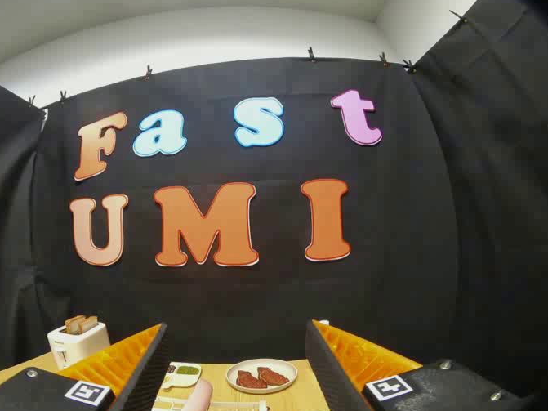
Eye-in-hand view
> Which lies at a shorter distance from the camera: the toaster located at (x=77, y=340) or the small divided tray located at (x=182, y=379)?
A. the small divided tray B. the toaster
B.
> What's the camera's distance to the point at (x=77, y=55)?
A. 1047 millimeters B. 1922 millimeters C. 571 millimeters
A.
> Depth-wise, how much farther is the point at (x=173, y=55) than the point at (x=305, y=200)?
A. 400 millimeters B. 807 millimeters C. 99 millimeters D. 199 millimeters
D.
